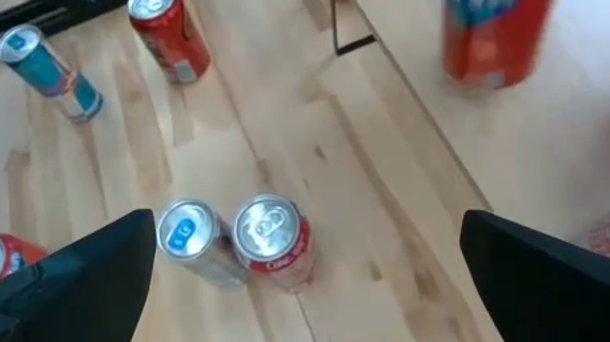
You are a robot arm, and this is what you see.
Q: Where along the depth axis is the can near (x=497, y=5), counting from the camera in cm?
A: 24.8 centimeters
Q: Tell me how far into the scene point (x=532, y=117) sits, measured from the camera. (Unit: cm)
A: 32.8 centimeters
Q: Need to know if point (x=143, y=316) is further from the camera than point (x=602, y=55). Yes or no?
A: yes
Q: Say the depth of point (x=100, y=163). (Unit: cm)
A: 53.3 centimeters
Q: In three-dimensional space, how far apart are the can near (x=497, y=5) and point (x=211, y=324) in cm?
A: 37.3 centimeters
